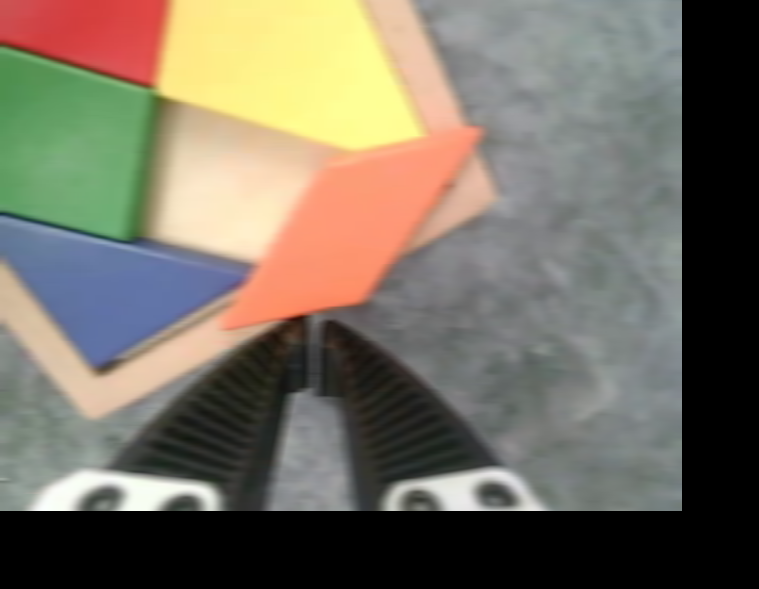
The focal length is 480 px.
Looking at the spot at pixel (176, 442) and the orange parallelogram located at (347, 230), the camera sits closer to the spot at pixel (176, 442).
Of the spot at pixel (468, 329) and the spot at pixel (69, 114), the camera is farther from the spot at pixel (468, 329).
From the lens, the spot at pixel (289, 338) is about 114 millimetres away.
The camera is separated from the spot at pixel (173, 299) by 120 millimetres.
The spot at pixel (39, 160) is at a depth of 107 millimetres.
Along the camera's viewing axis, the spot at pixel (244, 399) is 93 millimetres out.
